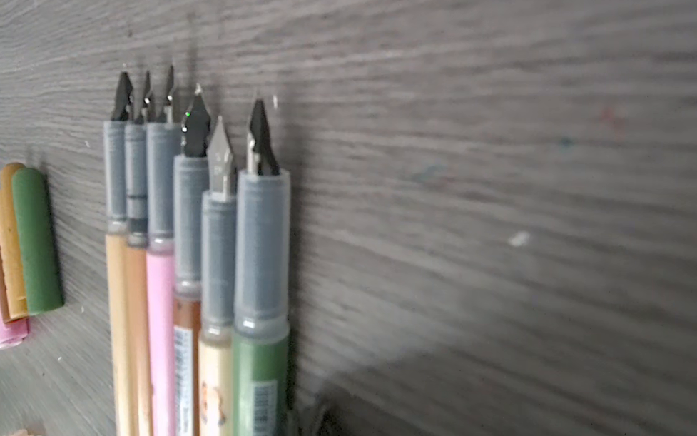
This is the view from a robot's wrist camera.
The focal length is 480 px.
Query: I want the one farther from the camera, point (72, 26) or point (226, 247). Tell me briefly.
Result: Looks like point (72, 26).
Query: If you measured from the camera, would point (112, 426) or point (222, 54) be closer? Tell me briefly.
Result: The closer one is point (222, 54).
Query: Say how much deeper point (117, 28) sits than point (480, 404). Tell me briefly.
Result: 6 centimetres farther.
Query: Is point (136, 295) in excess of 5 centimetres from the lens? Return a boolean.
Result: True
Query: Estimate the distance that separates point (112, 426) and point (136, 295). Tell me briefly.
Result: Approximately 8 centimetres.
